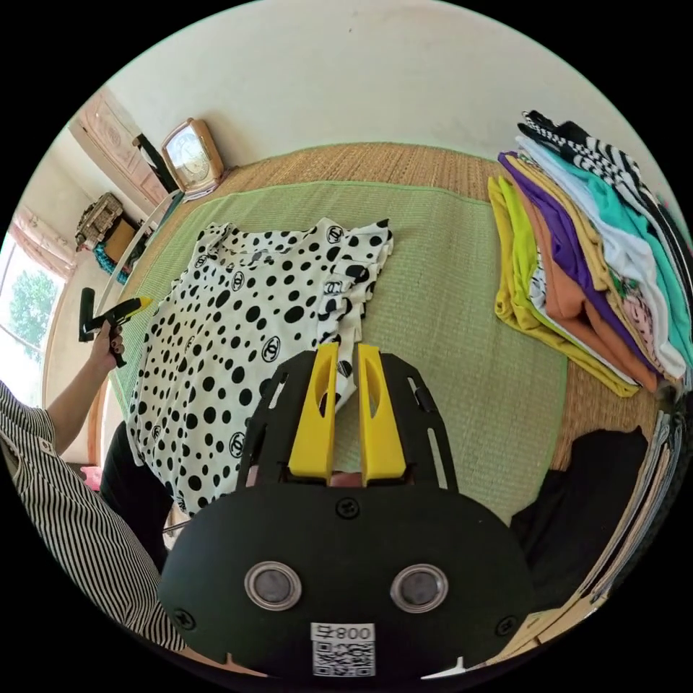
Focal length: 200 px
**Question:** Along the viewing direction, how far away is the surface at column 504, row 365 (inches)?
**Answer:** about 7.2 in

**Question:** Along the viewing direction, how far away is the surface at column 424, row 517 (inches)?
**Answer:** about 1.6 in

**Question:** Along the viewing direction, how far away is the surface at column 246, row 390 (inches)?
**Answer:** about 9.3 in

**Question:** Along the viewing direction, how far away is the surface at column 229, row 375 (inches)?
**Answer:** about 9.8 in

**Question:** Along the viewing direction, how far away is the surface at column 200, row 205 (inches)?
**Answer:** about 19.3 in

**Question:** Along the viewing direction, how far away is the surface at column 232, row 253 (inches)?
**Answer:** about 13.1 in

